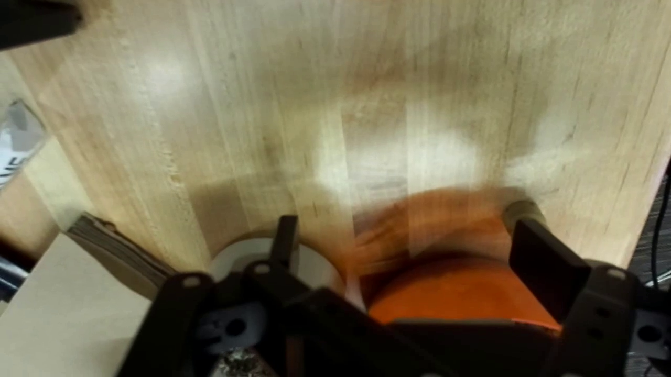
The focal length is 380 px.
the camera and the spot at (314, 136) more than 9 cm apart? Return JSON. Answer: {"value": true}
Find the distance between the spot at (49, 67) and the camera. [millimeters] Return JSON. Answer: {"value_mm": 157}
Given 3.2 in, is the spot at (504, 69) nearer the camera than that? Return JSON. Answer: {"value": false}
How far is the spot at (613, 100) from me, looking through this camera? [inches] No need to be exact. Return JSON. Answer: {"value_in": 6}
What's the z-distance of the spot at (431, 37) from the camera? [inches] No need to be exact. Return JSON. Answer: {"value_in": 5}
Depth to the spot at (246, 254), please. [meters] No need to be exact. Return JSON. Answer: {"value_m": 0.19}
